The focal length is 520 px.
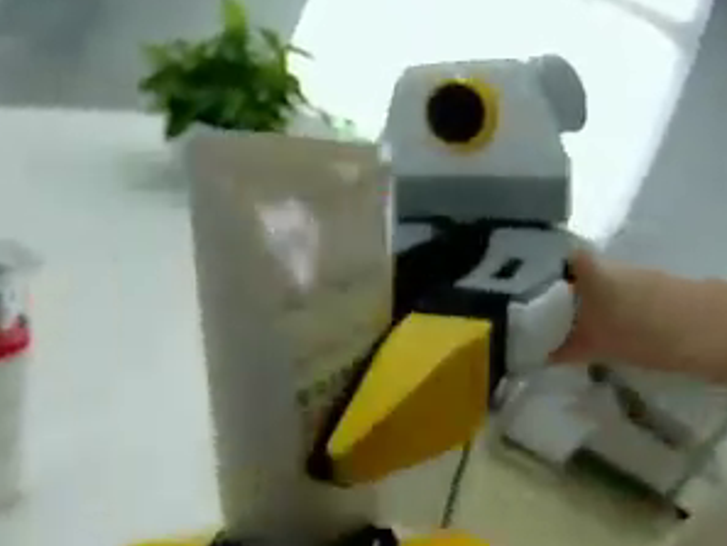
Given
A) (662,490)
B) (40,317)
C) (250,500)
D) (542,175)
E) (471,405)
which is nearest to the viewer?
(250,500)

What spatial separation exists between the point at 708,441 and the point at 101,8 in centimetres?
378.2

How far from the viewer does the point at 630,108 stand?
6.561 feet

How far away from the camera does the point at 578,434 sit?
1962 mm

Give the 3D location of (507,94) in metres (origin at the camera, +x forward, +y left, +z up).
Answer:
(0.174, -0.053, 0.064)

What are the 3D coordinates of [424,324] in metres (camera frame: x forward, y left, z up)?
(0.114, -0.014, -0.011)

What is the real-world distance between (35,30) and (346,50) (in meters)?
1.911

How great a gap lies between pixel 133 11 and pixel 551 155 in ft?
9.404

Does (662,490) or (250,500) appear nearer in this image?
(250,500)

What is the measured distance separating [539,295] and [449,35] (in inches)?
90.15

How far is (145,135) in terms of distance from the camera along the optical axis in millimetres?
1228

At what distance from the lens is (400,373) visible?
0.100 meters

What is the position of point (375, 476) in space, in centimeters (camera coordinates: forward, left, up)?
(9.2, -0.3, -3.8)

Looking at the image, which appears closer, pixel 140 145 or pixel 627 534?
pixel 140 145

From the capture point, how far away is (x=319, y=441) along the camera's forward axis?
0.092 metres

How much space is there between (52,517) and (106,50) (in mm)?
2842

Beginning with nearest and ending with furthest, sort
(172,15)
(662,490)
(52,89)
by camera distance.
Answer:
(662,490)
(172,15)
(52,89)

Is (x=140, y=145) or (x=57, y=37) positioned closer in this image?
(x=140, y=145)

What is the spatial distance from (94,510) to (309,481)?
274 mm

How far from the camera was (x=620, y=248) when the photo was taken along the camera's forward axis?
2.110 m

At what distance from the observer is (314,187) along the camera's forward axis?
86mm

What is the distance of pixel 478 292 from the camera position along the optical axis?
0.134m

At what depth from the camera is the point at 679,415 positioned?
6.335 feet
